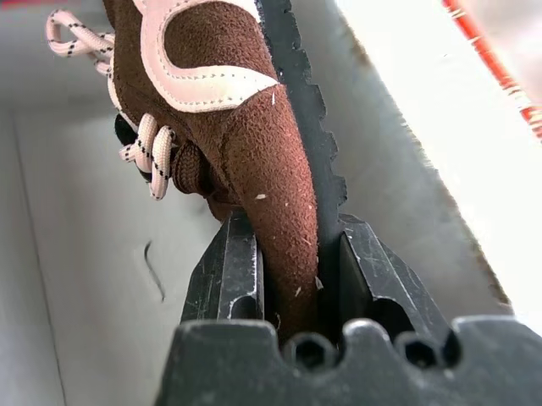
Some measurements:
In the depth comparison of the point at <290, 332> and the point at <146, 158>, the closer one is the point at <290, 332>.
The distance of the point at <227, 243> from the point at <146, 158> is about 0.04m.
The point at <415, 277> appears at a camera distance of 0.07m.
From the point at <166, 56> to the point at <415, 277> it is 0.07m.
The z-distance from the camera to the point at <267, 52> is 0.08m.
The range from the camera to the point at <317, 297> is 0.08m.
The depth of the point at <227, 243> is 0.07m.
